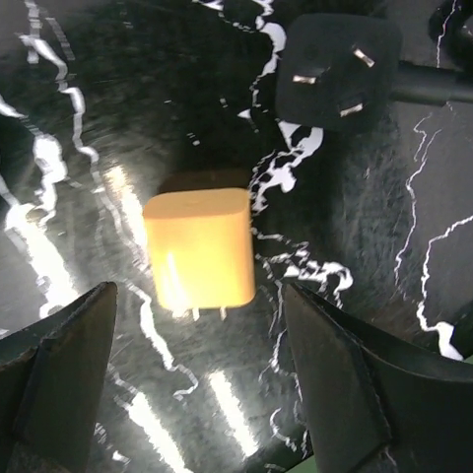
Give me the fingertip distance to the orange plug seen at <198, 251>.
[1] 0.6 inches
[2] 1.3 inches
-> [1] 0.6 inches
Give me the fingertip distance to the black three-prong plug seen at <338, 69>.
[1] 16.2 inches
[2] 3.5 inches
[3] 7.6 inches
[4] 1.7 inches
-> [2] 3.5 inches
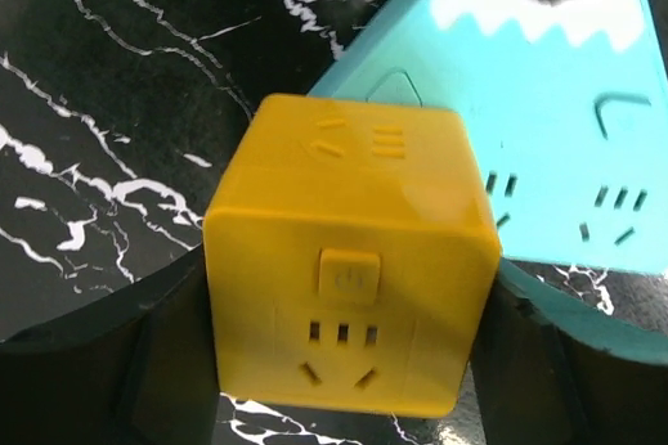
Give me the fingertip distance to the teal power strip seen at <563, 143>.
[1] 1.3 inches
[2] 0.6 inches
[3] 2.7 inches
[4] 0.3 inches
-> [3] 2.7 inches
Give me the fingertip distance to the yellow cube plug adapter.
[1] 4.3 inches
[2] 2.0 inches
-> [2] 2.0 inches
